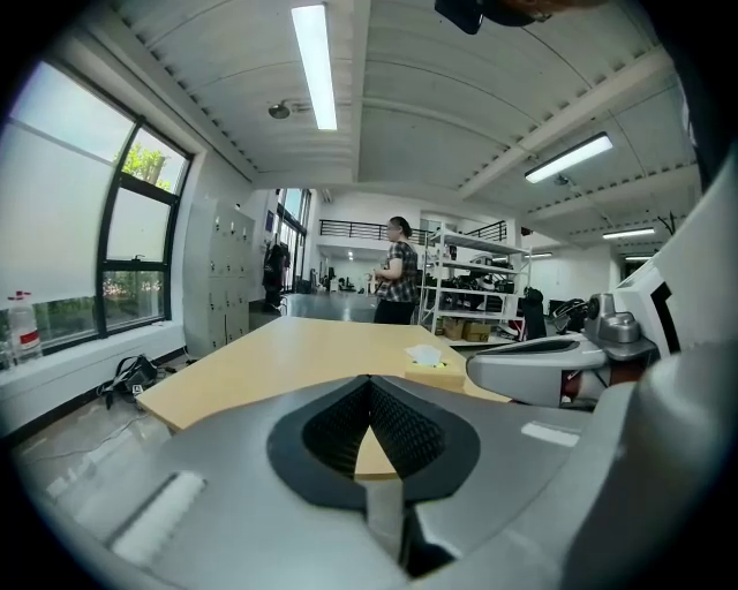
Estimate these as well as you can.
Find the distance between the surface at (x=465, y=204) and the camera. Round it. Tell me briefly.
Depth: 9ft.

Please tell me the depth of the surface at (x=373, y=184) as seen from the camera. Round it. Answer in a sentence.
It's about 9ft away.

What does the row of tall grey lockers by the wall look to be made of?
The lockers look to be made of painted metal.

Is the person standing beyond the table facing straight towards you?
No, they're turned sideways.

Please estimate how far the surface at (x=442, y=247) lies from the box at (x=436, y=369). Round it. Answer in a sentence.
That's roughly 8ft.

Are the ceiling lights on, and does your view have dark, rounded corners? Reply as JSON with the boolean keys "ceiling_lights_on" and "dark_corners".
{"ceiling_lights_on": true, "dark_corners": true}

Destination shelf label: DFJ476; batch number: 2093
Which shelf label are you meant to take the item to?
The item should go to the shelf labelled DFJ476.

